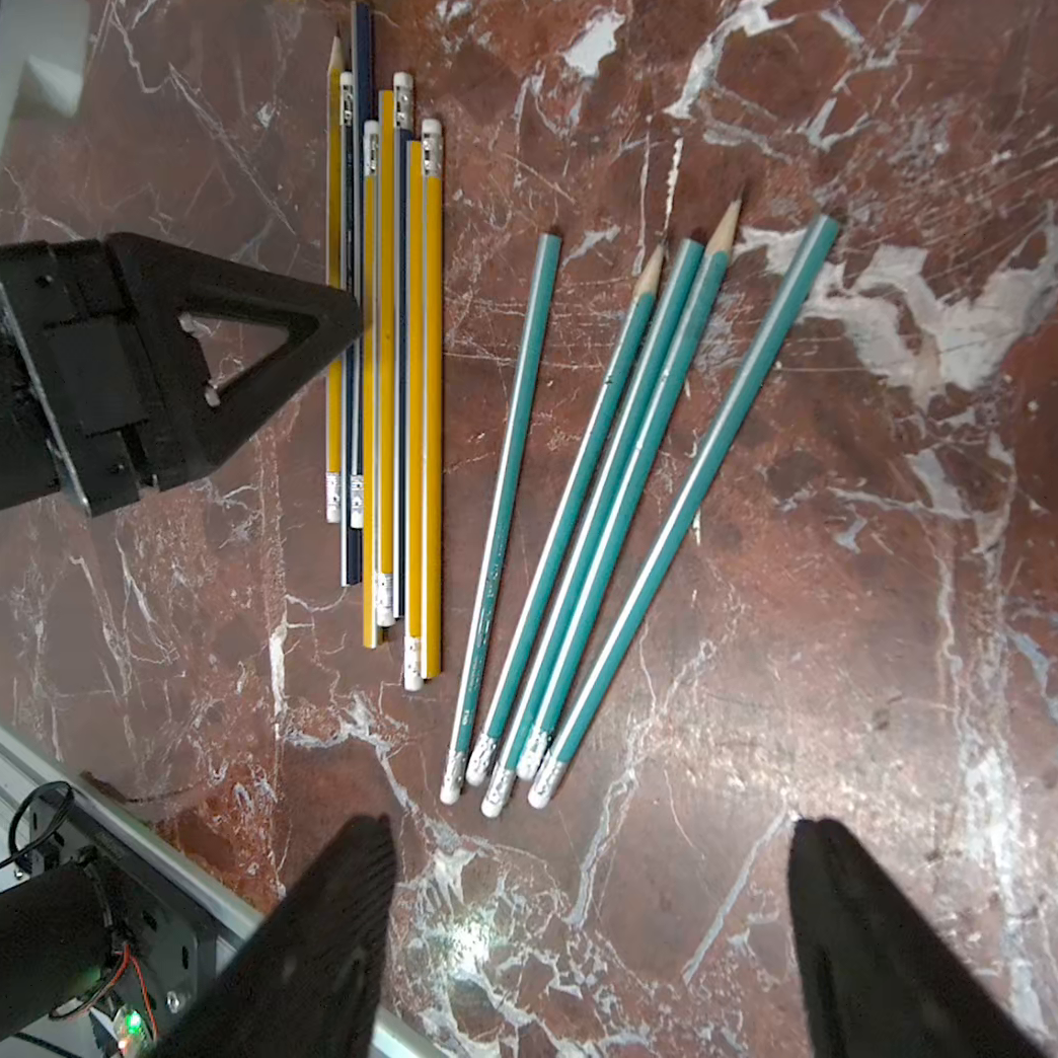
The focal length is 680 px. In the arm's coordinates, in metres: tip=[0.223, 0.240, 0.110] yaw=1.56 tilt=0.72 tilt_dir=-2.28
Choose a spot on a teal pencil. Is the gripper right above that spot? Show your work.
Teal pencil: pixel (824, 232)
Spot straight below the gripper: (810, 649)
Error right in the image ≈ 0.004 m
Error up in the image ≈ 0.101 m
Image right, in the arm's axes = (cos(yaw), sin(yaw)) = (cos(1.56), sin(1.56)) = (0.011, 1.000)
Image up, in the arm's axes = (-sin(yaw), cos(yaw)) = (-1.000, 0.011)
Move = error right × image right + error up × image up = 0.004 × (0.011, 1.000) + 0.101 × (-1.000, 0.011) = (-0.101, 0.005) m
Target = tip + move = (0.223, 0.240) + (-0.101, 0.005) = (0.122, 0.245) m
Length of the move = √((-0.101)² + 0.005²) = 0.101 m
Lined up (within 0.02 m)? 0.101 ≥ 0.02, so no
